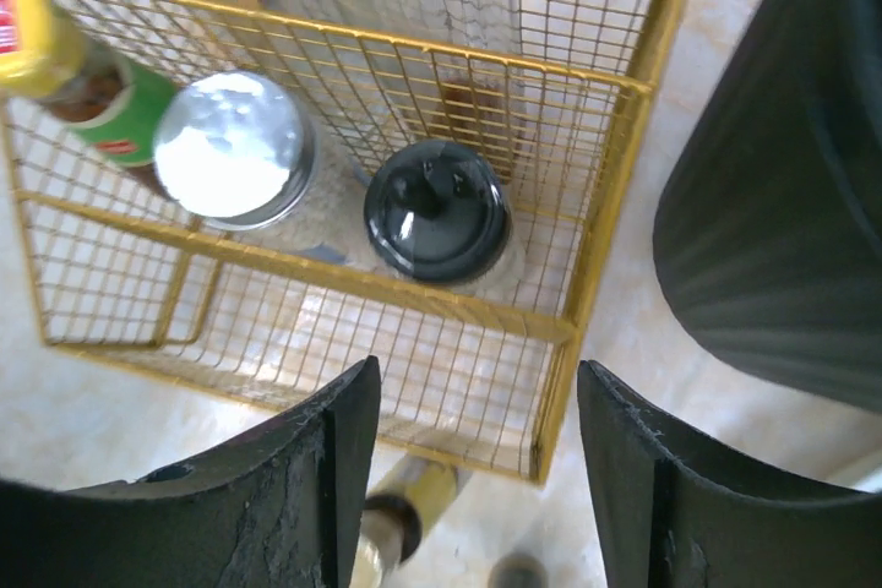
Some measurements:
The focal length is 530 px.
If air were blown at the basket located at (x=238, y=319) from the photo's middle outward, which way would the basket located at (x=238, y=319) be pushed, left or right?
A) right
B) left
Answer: B
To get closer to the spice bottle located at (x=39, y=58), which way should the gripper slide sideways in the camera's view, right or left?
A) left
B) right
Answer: A
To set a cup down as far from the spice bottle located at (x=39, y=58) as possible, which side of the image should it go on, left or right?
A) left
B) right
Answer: B
